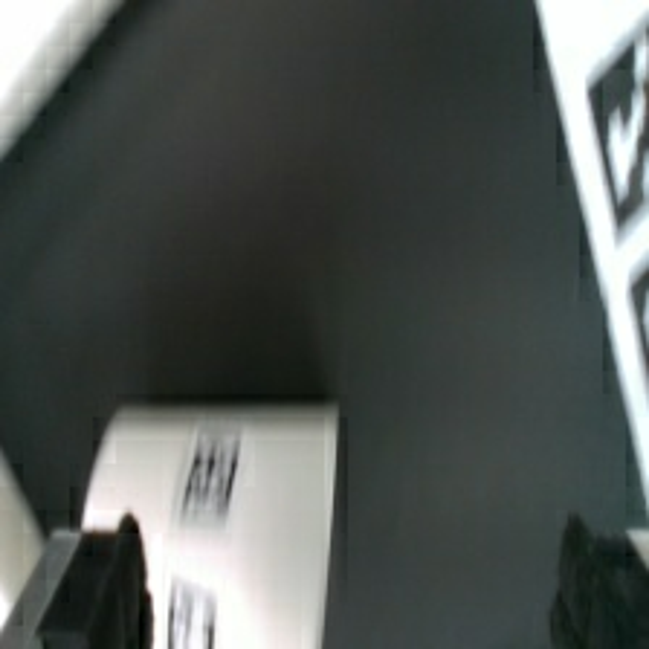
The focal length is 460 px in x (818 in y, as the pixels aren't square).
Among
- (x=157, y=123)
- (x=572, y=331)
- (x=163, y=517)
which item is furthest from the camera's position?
(x=572, y=331)

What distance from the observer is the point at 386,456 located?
0.832ft

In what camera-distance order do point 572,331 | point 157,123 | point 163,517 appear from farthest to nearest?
point 572,331 → point 157,123 → point 163,517

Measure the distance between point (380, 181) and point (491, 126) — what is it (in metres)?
0.06

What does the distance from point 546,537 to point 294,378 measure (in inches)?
6.09

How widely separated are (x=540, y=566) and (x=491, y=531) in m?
0.03

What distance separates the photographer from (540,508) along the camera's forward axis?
0.26m

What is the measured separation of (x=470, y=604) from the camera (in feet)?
0.89

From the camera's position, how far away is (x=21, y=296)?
22.9 cm

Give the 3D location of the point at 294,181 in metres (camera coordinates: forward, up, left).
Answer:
(0.227, 0.039, 0.017)

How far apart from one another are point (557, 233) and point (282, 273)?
0.466 ft

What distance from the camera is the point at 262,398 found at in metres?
0.24

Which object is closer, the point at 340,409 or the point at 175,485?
the point at 175,485

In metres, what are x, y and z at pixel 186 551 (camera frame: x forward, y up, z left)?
(0.172, -0.049, 0.053)

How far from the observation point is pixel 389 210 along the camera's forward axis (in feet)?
0.76

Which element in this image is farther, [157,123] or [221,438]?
[157,123]

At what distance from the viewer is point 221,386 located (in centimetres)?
24.2

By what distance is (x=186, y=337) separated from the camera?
0.777 feet

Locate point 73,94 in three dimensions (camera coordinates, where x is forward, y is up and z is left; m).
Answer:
(0.215, 0.059, 0.120)

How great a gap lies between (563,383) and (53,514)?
28.0 centimetres

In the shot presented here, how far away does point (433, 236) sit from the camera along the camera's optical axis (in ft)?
0.77

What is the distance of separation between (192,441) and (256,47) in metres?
0.11

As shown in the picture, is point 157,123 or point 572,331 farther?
point 572,331
